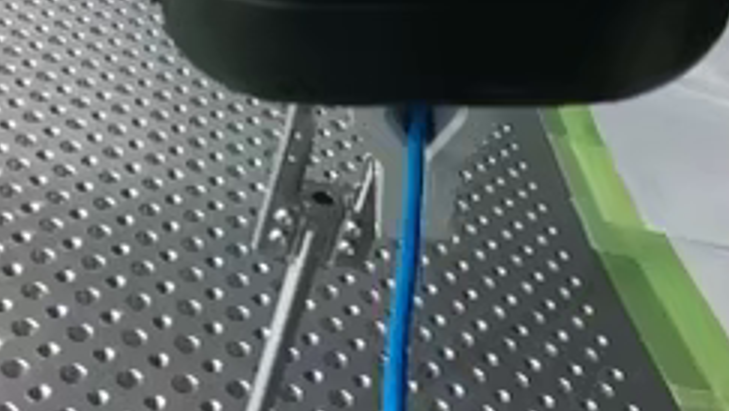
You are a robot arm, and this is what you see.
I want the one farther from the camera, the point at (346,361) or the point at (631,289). the point at (631,289)
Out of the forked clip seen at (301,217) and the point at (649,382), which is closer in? the forked clip seen at (301,217)
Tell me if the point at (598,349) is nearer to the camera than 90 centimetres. yes
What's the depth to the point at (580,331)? around 42.9 centimetres
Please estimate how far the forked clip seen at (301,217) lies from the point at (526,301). around 21.9 centimetres
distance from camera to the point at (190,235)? around 40.7 centimetres
